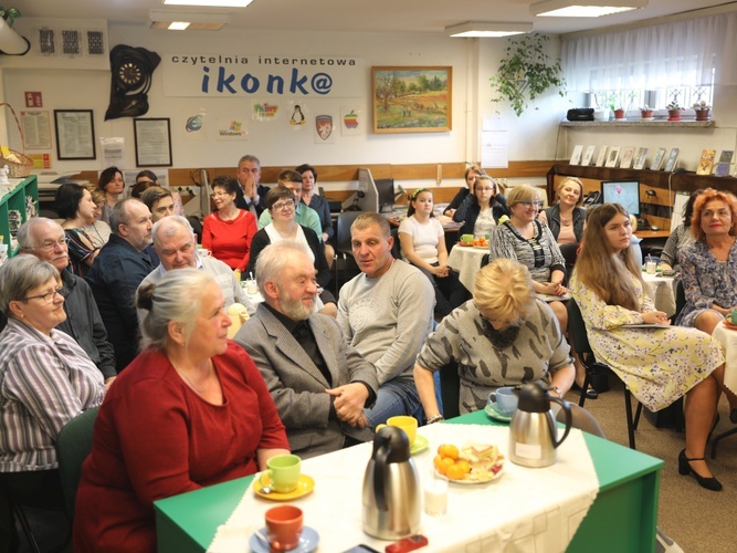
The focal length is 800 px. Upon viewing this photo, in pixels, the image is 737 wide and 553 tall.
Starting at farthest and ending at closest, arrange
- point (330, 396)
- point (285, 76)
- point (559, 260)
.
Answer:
point (285, 76) > point (559, 260) > point (330, 396)

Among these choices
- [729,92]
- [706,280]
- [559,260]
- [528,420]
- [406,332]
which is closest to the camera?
[528,420]

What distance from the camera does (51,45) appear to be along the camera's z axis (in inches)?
313

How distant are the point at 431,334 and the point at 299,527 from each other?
4.72ft

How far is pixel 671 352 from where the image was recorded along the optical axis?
12.9ft

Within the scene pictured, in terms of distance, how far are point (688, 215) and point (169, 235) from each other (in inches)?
129

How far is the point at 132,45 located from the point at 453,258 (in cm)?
427

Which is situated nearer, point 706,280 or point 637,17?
point 706,280

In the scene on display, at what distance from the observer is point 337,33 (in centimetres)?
897

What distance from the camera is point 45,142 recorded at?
8293mm

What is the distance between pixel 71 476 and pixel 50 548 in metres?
0.87

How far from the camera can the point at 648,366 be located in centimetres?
402

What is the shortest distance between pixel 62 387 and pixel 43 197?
5180mm

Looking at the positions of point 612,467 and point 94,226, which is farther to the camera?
point 94,226

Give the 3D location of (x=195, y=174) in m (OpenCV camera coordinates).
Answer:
(-1.88, -1.11, 8.76)

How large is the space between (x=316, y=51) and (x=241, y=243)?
12.6ft

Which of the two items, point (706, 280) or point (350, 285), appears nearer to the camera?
point (350, 285)

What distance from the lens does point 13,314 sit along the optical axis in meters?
2.89

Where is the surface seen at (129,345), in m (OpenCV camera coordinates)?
(-1.18, 0.34, 3.99)

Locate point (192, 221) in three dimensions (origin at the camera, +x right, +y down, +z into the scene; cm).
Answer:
(-162, -50, 742)

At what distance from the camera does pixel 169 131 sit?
28.3ft

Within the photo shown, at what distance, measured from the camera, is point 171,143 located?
28.4ft

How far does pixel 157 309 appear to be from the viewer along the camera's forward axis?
7.25 feet
